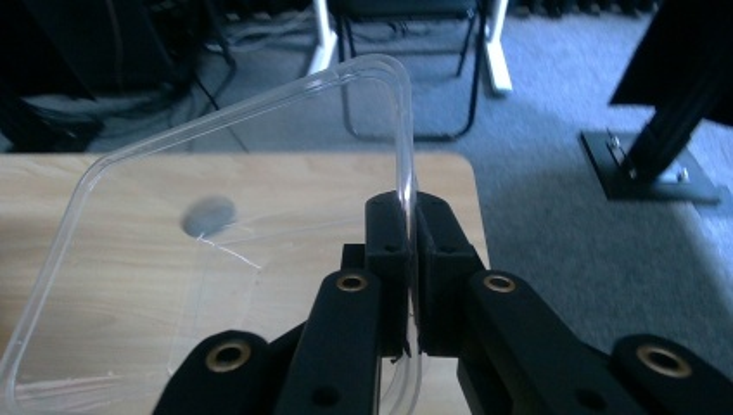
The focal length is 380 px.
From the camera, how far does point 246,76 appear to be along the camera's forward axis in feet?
5.476

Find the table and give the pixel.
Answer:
(208, 215)

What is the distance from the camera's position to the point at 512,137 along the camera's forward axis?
4.234 feet

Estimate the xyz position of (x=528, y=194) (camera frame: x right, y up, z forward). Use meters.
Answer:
(0.485, 0.038, 1.122)

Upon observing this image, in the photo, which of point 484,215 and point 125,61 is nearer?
point 484,215

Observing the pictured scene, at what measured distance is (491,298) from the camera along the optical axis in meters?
0.065

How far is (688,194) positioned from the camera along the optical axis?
3.487ft

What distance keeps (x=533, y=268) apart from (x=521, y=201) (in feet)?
0.749

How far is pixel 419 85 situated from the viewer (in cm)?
152.0

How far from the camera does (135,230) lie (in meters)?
0.343

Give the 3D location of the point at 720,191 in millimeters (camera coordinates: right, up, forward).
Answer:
(1021, 46, 1077)

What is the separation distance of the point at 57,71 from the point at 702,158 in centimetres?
214.3

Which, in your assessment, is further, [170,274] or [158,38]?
[158,38]

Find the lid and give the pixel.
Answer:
[215,242]

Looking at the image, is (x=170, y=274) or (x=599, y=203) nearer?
(x=170, y=274)

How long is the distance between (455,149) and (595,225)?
18.69 inches

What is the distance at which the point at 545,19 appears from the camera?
71.53 inches

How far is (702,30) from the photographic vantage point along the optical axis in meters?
0.877

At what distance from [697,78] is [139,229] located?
1.224m
